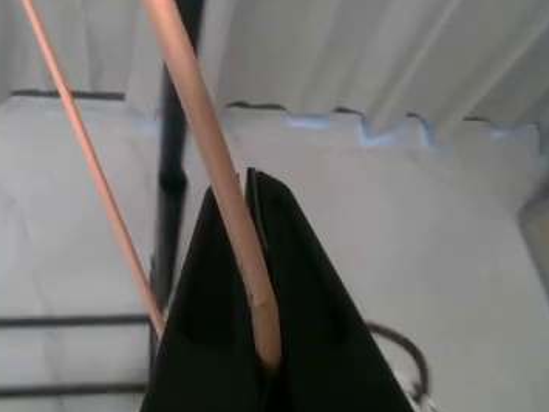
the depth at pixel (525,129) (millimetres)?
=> 1625
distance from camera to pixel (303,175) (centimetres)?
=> 136.4
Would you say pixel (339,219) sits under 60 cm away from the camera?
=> nope
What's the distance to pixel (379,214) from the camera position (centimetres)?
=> 136.7
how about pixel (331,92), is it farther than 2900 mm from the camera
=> nope
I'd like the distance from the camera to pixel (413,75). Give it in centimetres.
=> 128.6
